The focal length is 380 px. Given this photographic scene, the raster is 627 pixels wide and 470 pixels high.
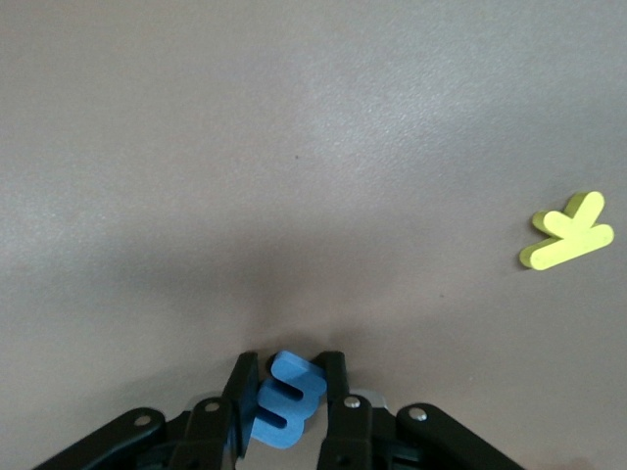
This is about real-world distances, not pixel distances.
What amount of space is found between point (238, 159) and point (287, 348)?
78mm

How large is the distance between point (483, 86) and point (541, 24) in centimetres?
3.1

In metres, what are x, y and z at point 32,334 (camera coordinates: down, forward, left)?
(0.040, 0.153, 0.115)

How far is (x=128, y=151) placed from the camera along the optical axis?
14.5cm

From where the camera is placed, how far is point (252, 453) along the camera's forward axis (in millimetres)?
160

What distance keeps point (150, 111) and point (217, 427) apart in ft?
0.374

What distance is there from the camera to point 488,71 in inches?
5.67

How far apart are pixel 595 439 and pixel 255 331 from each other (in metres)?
0.153

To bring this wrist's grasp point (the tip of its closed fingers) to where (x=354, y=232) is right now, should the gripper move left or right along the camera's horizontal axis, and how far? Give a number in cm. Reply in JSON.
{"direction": "right", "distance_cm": 2.6}

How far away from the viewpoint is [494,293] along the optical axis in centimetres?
15.4

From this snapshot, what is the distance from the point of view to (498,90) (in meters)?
0.145

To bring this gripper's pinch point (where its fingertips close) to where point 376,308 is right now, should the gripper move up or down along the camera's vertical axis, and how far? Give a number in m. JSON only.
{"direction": "up", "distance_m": 0.030}

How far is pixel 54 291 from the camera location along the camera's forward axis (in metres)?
0.151

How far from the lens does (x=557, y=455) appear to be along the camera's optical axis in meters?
0.163

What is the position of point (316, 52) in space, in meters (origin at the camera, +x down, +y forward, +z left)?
(-0.070, 0.142, -0.001)

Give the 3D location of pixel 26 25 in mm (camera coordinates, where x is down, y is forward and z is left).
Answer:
(-78, 139, 107)

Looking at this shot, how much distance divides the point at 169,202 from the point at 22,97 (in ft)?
0.220

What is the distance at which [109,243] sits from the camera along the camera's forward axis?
149 millimetres

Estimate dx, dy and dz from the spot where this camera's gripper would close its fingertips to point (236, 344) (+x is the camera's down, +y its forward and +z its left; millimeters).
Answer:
(-16, -9, 21)

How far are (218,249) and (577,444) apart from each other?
0.174m

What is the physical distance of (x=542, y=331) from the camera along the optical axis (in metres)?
0.156

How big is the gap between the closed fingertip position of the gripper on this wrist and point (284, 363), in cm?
2.1
